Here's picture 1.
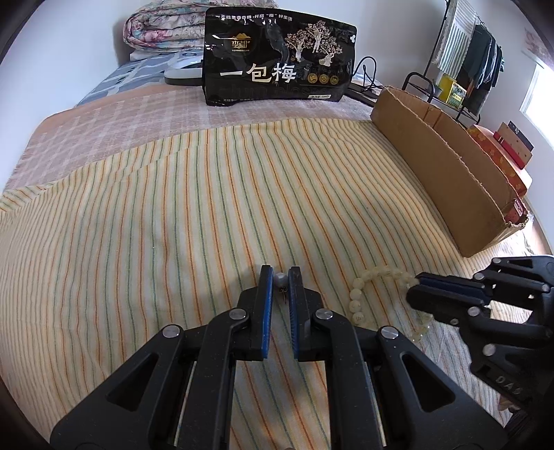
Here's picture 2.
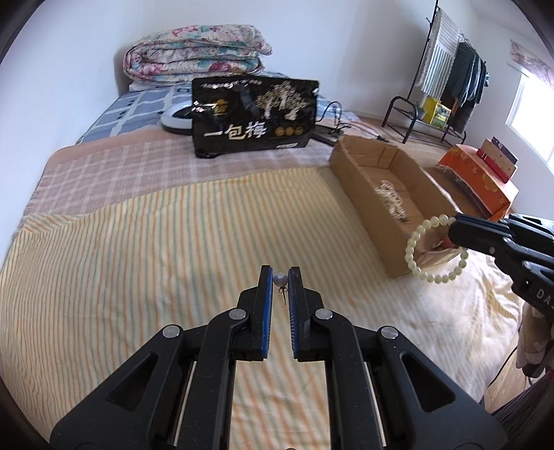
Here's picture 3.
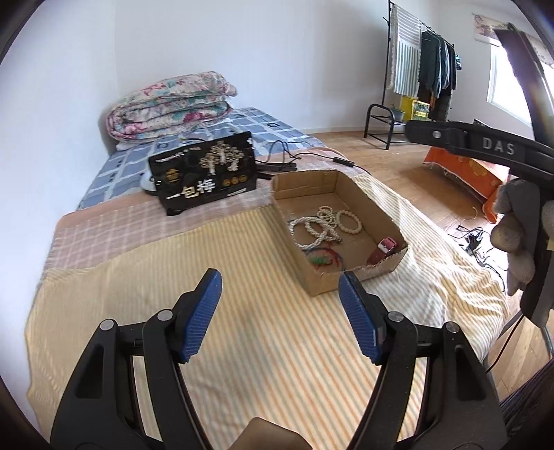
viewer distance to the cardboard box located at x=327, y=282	26 centimetres
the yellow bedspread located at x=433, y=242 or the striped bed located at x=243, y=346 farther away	the yellow bedspread
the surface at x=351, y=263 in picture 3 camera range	33 centimetres
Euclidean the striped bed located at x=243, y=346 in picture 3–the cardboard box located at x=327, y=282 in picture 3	14 centimetres
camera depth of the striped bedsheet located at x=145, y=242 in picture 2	21 centimetres
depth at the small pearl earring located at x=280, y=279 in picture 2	12 centimetres
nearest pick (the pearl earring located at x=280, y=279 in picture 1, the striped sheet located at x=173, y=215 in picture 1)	the pearl earring
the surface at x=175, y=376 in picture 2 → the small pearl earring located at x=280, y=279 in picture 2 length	8 centimetres
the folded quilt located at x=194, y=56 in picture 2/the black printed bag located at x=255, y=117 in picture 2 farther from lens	the folded quilt
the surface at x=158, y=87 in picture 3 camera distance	81 centimetres
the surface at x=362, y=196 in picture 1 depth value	18 centimetres
